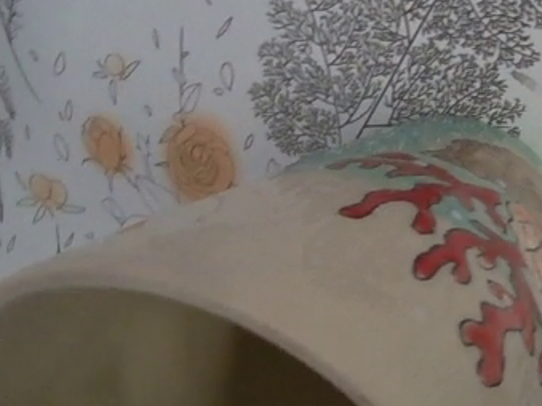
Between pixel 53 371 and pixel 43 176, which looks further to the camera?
pixel 43 176

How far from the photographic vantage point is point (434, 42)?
0.20 meters

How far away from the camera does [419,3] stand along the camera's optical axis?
19.4cm

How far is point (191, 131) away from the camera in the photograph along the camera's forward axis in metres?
0.25

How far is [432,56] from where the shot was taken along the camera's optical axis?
0.644ft

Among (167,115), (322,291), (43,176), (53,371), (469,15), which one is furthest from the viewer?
(43,176)

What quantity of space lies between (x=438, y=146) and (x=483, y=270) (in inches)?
2.40

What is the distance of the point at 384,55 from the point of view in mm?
204

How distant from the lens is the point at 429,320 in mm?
89

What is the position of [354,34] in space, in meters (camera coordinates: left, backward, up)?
(-0.025, -0.206, 0.050)

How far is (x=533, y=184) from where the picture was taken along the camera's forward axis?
16.7cm

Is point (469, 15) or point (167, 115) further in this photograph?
point (167, 115)

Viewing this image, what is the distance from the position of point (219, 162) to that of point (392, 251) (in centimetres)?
15.2

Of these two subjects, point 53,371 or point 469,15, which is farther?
point 469,15

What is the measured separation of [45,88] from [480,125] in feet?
0.52

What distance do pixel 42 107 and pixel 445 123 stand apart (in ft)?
0.51

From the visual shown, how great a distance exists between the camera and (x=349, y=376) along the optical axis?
0.07 meters

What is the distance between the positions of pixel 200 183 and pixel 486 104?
105 mm

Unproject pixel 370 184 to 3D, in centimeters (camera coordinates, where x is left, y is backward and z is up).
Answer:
(-1.7, -11.9, 0.3)

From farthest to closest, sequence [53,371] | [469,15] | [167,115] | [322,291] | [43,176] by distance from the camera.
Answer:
[43,176]
[167,115]
[469,15]
[53,371]
[322,291]

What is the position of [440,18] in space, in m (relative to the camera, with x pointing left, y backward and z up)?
(-0.048, -0.192, 0.053)

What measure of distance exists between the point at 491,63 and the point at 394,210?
0.325 feet

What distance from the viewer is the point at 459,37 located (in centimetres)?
19.1
